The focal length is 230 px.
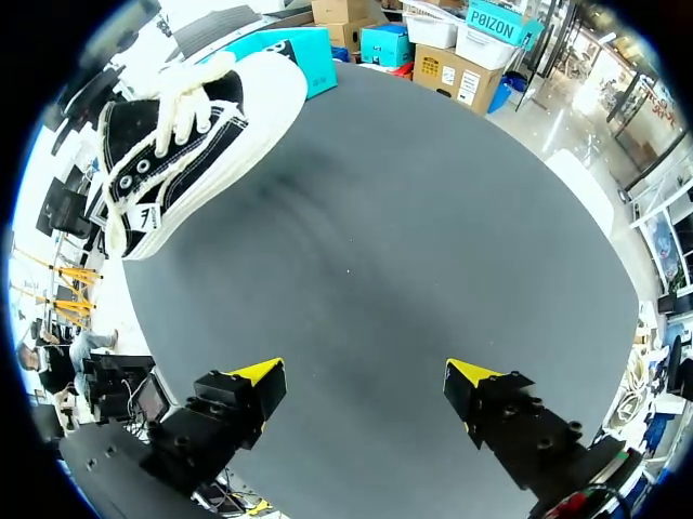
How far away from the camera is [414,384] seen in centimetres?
21.0

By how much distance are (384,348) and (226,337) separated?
0.609 feet

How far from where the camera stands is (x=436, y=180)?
10.61 inches

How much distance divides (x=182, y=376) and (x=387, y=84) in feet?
2.040

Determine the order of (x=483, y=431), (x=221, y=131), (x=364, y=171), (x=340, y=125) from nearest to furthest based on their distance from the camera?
1. (x=483, y=431)
2. (x=221, y=131)
3. (x=364, y=171)
4. (x=340, y=125)

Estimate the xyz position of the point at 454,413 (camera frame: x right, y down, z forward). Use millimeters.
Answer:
(100, 149, 197)

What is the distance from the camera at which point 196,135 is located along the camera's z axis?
0.346 ft

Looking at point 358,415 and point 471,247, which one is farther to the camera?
point 471,247

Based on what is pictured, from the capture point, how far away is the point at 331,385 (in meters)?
0.214

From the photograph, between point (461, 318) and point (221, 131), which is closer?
point (221, 131)

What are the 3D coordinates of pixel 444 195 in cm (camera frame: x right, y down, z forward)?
(10.5, -10.2, 26.3)

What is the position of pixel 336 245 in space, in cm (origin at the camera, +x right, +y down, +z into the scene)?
(-2.8, -3.3, 25.2)

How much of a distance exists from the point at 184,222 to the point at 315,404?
337 millimetres

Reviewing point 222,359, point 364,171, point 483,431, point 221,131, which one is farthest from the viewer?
point 364,171

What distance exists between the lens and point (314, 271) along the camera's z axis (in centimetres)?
24.6

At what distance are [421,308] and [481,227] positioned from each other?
5.05 inches

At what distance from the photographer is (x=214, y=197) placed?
0.944 ft

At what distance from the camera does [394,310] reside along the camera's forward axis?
230mm

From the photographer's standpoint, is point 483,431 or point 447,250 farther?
point 447,250

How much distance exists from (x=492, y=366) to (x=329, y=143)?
0.365 metres

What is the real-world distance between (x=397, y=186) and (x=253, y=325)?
241 millimetres

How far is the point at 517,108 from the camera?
4.335 ft

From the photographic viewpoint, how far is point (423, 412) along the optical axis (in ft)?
0.659
